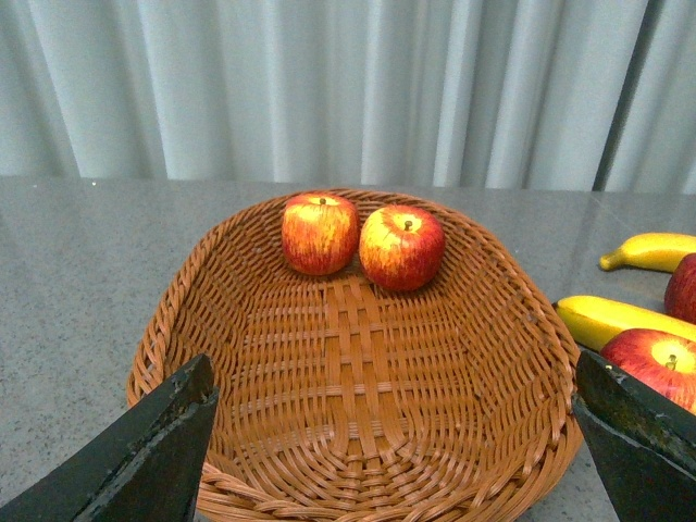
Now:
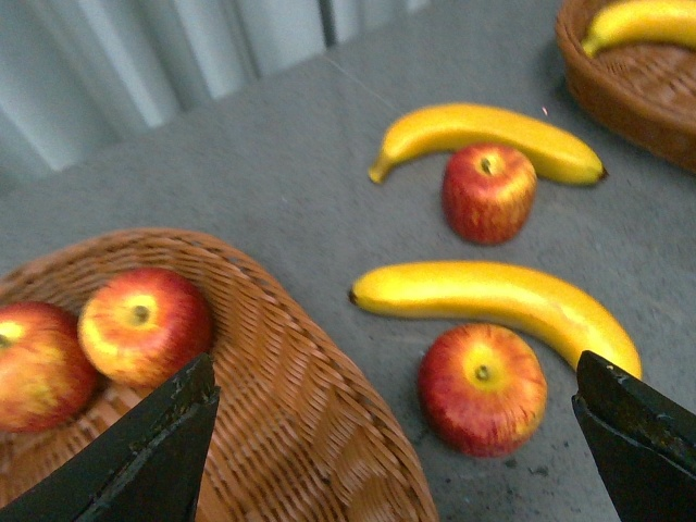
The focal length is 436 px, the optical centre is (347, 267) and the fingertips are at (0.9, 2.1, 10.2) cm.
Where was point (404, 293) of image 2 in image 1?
[604, 315]
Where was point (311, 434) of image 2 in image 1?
[479, 360]
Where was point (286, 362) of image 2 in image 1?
[488, 302]
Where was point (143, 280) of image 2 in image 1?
[418, 211]
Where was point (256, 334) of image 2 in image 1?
[469, 285]
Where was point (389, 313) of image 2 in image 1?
[583, 328]
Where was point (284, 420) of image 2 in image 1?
[459, 350]
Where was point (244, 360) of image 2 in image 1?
[445, 307]
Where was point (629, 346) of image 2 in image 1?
out of view
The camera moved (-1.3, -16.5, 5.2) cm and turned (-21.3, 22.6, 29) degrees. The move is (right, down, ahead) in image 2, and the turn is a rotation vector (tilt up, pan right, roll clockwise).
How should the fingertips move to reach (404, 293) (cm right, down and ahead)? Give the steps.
In image 1: (604, 315)
Lens distortion: small
With the camera's turn undone = (604, 315) rotated by (21.3, -22.6, -29) degrees = (375, 76)
Disparity in y = 76 − 293 = -217 px
Pixels from centre = 76 − 267 = -191 px
Depth = (focal length × move down − pixels from centre × move ahead) / disparity = (436 × (-16.5) − (-191) × 5.2) / (-217) = (-7194 − (-993.2)) / (-217) = -6200.8 / (-217) = 28.6 cm
Right of the camera = (x − centre x) × depth / focal length = (404 − 347) × 28.6 / 436 = 3.7 cm
Down from the camera = (y − centre y) × depth / focal length = (293 − 267) × 28.6 / 436 = 1.7 cm
Offset = (right, down, depth) − fingertips = (3.7, 1.7, 28.6) − (0.9, 2.1, 10.2) = (2.8, -0.4, 18.4) cm
Between the fingers? no
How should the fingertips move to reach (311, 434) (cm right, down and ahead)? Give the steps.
In image 1: (479, 360)
Lens distortion: small
With the camera's turn undone = (479, 360) rotated by (21.3, -22.6, -29) degrees = (295, 170)
Disparity in y = 170 − 434 = -264 px
Pixels from centre = 170 − 267 = -97 px
Depth = (focal length × move down − pixels from centre × move ahead) / disparity = (436 × (-16.5) − (-97) × 5.2) / (-264) = (-7194 − (-504.4)) / (-264) = -6689.6 / (-264) = 25.3 cm
Right of the camera = (x − centre x) × depth / focal length = (311 − 347) × 25.3 / 436 = -2.1 cm
Down from the camera = (y − centre y) × depth / focal length = (434 − 267) × 25.3 / 436 = 9.7 cm
Offset = (right, down, depth) − fingertips = (-2.1, 9.7, 25.3) − (0.9, 2.1, 10.2) = (-3.0, 7.6, 15.1) cm
Between the fingers? no
